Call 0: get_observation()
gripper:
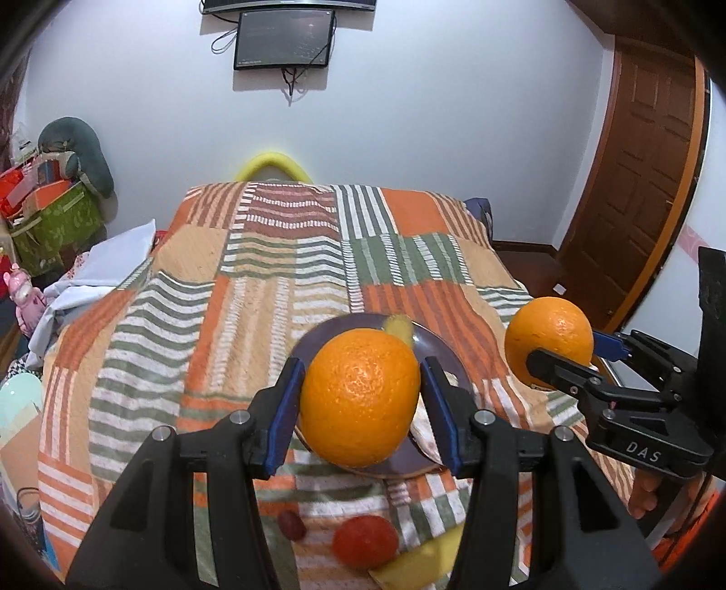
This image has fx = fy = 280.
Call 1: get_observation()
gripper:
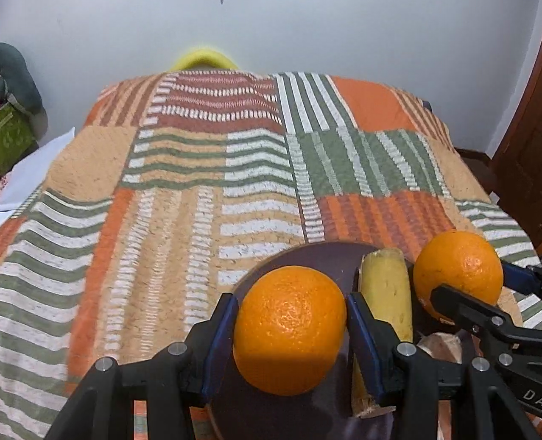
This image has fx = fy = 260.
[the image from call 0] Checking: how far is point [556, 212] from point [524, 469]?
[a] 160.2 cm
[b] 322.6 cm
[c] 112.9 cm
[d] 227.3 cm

d

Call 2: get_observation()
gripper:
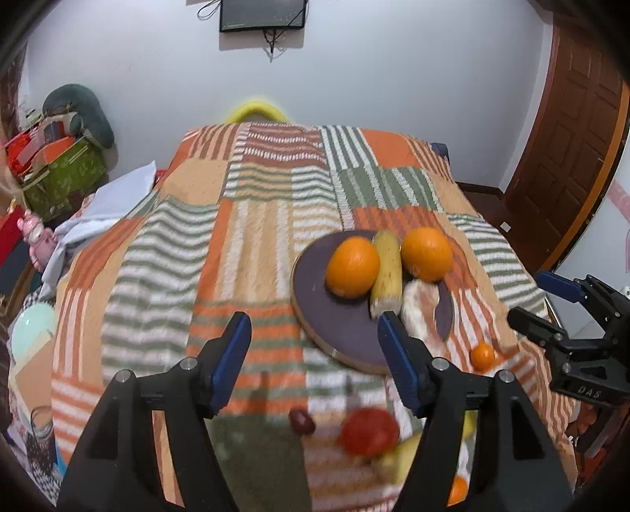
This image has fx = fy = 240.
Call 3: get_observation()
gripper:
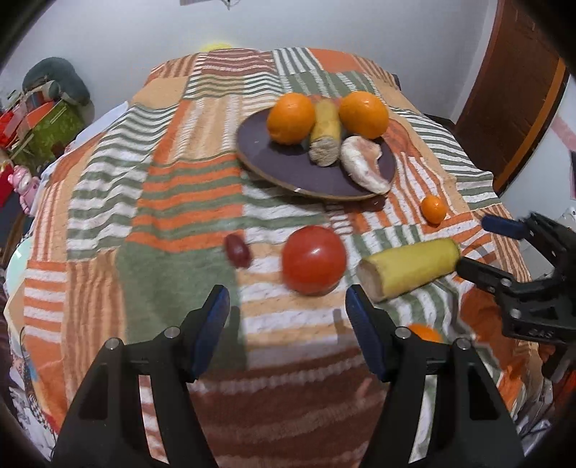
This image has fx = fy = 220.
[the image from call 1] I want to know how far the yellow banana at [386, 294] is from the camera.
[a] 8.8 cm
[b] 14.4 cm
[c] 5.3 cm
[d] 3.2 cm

b

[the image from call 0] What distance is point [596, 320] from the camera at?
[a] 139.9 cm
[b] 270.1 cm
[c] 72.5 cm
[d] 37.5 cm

a

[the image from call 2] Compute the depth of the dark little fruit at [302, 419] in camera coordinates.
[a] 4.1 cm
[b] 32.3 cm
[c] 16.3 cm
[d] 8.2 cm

c

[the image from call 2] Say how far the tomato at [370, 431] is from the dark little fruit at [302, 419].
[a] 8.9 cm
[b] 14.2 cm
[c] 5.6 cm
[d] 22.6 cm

c

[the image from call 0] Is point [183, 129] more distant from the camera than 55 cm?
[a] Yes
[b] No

a

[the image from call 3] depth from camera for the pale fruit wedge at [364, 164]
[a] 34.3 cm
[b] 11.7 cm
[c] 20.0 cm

c

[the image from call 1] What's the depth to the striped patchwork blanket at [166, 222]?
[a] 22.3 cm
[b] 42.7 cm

a

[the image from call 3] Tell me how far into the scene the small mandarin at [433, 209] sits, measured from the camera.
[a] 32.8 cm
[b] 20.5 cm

b

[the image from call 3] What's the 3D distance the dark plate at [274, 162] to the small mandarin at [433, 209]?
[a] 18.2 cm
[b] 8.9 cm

a

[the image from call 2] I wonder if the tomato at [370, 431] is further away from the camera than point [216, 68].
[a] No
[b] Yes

a

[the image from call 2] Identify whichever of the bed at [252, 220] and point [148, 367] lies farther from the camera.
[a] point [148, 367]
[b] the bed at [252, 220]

b

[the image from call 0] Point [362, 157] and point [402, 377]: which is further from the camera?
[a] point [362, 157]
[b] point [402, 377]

a

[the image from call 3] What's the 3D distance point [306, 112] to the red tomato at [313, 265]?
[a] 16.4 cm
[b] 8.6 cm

a

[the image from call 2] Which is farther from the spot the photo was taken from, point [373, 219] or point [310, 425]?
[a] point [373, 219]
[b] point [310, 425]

a

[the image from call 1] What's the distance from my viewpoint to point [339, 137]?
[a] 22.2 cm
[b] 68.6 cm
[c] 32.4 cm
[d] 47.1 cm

c

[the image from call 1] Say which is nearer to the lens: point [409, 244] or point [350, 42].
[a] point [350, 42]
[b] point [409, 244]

b

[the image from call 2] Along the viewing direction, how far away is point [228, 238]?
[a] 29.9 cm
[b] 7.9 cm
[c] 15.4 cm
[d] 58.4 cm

a

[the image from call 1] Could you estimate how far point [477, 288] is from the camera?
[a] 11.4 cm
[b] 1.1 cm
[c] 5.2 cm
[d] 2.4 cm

a

